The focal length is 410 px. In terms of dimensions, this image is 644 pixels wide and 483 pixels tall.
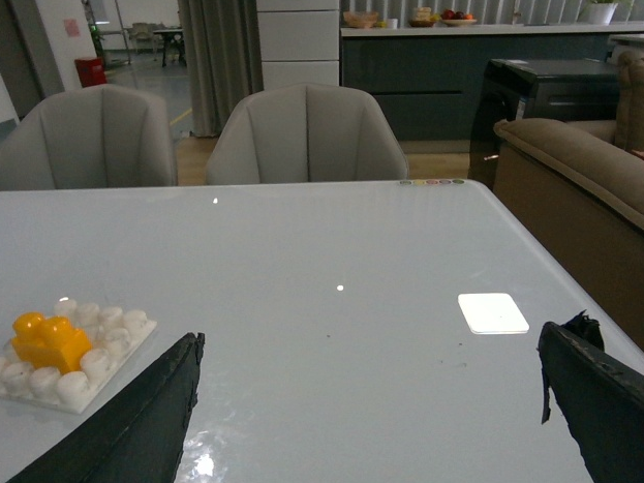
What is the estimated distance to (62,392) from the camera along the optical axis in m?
0.373

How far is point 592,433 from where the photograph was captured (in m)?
0.083

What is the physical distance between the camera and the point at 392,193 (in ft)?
2.732

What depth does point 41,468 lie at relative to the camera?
0.061 metres

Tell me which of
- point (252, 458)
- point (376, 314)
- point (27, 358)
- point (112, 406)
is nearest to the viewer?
point (112, 406)

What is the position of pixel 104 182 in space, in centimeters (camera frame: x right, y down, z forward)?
(-56.7, -15.4, 106.4)

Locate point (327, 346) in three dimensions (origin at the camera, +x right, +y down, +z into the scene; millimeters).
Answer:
(6, 120, 468)

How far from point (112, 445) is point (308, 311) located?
46.3cm

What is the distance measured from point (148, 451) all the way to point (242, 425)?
0.334m

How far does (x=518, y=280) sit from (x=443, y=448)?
11.87 inches

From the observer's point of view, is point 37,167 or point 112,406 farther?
point 37,167

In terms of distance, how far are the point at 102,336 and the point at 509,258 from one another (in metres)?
0.560

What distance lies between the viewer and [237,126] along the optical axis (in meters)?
0.966

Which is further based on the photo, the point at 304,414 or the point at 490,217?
the point at 490,217

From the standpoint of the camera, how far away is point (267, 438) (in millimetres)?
369

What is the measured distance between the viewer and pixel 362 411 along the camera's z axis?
1.292ft

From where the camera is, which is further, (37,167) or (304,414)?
(37,167)

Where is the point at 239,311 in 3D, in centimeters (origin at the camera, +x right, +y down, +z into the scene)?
(-10.5, 8.9, 52.2)

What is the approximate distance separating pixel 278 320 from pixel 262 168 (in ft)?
1.874

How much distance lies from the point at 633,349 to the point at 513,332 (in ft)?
0.410

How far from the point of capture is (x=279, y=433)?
372 millimetres

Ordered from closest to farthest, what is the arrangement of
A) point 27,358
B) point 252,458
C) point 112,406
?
point 112,406 < point 252,458 < point 27,358

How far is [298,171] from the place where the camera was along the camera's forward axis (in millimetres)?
1012
